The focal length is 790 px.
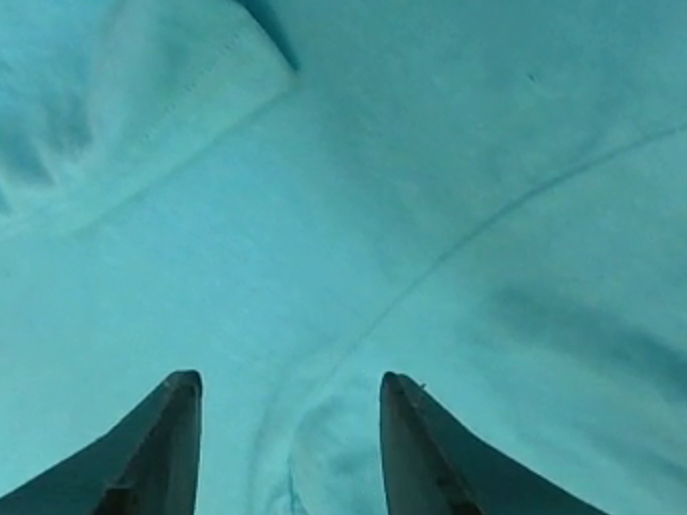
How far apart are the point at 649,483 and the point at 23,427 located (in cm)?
23.5

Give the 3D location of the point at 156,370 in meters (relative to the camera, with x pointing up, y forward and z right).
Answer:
(-0.041, 0.279, -0.067)

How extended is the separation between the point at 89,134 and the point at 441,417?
5.48 inches

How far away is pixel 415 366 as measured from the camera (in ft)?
0.82

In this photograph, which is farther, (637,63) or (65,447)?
(65,447)

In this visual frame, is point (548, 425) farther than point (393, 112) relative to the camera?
Yes

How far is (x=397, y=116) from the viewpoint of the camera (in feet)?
0.70

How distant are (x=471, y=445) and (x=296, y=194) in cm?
13.6

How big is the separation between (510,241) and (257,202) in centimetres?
7.4

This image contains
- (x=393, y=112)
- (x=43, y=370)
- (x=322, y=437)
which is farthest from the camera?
(x=43, y=370)

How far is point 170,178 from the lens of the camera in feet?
0.78

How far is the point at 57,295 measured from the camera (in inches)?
10.79

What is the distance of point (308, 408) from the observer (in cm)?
26.7

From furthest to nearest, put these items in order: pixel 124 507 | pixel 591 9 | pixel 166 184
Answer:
pixel 166 184 → pixel 591 9 → pixel 124 507

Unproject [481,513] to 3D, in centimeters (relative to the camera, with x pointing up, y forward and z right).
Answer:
(-2.7, 8.2, 1.4)

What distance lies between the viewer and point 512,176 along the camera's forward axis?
0.702ft

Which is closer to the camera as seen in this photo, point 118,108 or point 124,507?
point 124,507

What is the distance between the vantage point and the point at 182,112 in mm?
215

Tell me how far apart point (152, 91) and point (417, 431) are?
0.13 m

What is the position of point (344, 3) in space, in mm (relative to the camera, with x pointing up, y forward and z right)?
(64, 203, 0)

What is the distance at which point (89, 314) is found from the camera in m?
0.27

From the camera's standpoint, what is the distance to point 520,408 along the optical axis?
0.25 metres

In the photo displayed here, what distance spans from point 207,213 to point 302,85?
52 millimetres
